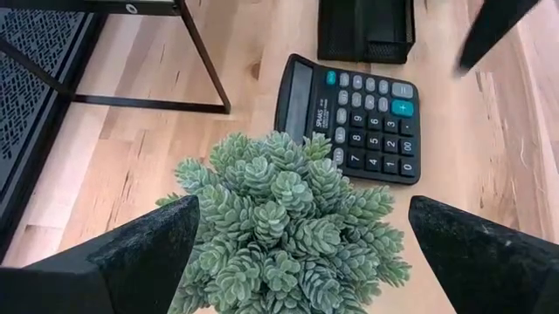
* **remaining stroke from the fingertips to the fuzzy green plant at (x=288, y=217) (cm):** 3
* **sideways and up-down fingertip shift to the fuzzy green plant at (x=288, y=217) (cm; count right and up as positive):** [-1, -2]
